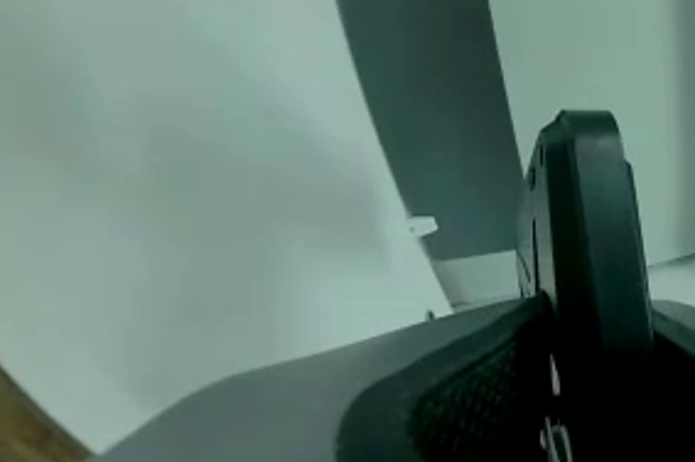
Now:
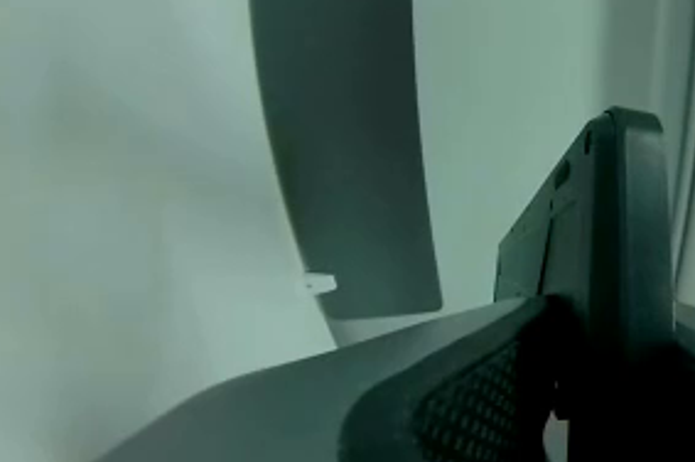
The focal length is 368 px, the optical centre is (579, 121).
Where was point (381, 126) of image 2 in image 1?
[465, 75]
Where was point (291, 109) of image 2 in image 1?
[379, 68]
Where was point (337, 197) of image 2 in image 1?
[431, 146]
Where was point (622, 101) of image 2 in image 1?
out of view
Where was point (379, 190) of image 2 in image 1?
[469, 136]
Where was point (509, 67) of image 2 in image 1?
[586, 9]
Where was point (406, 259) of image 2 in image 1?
[499, 200]
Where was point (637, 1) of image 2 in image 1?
out of view
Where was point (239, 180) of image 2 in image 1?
[338, 137]
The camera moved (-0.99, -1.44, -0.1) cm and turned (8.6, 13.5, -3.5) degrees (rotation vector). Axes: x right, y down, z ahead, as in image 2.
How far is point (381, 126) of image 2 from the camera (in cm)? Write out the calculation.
Same point in image 1: (465, 75)
Lens distortion: too large to triangulate
Depth ≈ 56.6 cm
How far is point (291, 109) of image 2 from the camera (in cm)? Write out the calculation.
Same point in image 1: (379, 68)
Lens distortion: too large to triangulate
Depth ≈ 50.6 cm
